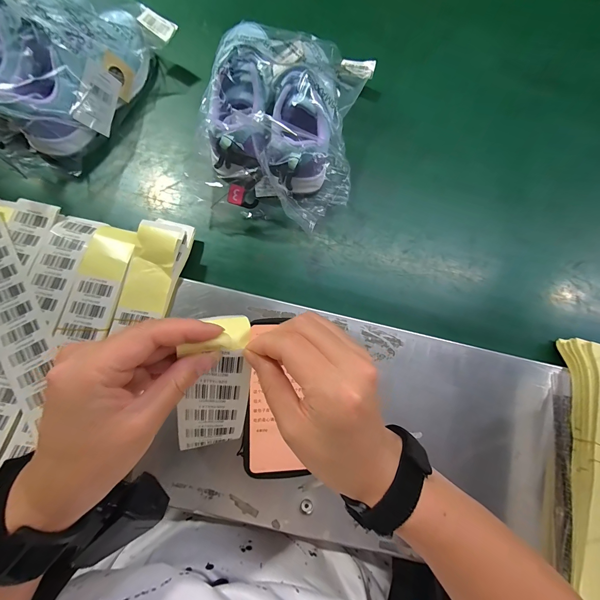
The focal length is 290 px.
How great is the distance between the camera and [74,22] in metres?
0.365

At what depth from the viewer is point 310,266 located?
1.324ft

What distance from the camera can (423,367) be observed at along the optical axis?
1.174 feet

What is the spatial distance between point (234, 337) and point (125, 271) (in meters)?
0.225

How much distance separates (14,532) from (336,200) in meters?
0.393

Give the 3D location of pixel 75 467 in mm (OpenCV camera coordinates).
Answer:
(-119, 89, 153)

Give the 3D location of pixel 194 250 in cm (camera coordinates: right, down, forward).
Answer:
(-14.1, -6.6, 38.5)

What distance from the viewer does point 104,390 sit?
0.153 meters

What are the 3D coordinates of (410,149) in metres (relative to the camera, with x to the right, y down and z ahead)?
(0.179, -0.243, 0.466)

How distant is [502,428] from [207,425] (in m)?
0.556

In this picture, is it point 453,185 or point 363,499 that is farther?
point 453,185

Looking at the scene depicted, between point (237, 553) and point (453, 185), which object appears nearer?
point (237, 553)

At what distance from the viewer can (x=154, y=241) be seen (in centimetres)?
34.4

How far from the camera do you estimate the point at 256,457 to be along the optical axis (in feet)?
1.002

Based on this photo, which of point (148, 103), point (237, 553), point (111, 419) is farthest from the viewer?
point (148, 103)

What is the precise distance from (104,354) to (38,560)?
129 mm

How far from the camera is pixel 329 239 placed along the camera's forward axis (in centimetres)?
41.0

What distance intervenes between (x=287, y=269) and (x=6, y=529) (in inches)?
13.01

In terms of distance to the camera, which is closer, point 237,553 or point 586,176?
point 237,553

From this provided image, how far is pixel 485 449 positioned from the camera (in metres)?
0.548

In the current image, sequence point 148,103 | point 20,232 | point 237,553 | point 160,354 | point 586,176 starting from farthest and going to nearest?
point 586,176 > point 148,103 > point 20,232 > point 237,553 > point 160,354

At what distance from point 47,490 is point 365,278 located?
1.174 feet

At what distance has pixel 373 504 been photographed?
0.190 metres
